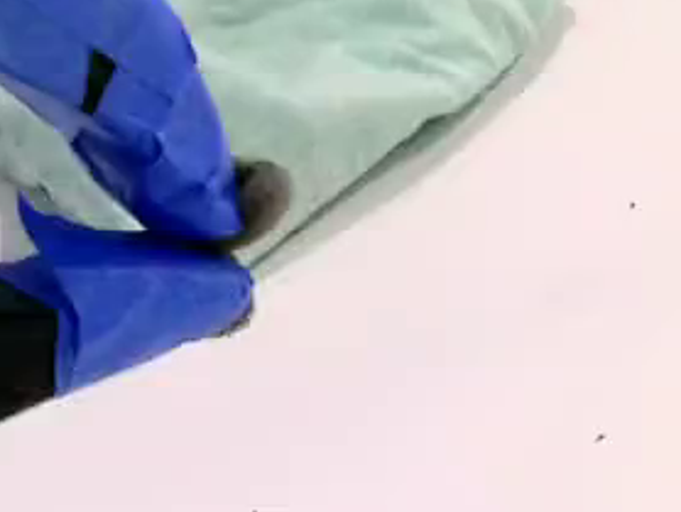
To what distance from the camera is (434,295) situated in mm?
216

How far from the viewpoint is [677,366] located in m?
0.190

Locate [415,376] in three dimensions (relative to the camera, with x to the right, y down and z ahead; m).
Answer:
(0.014, 0.025, 0.195)

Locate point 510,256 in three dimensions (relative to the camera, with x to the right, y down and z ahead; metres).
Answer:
(0.037, 0.000, 0.225)

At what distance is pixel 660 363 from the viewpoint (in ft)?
0.628

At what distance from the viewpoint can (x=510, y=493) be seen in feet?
0.546

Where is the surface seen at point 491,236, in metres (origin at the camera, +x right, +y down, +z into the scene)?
(0.033, -0.005, 0.232)

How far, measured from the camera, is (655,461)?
170 mm

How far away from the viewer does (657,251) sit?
22.1cm

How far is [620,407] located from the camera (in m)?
0.182

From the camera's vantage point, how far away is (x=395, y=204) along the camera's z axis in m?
0.247

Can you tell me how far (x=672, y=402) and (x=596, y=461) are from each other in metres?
0.021

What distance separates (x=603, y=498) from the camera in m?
0.164
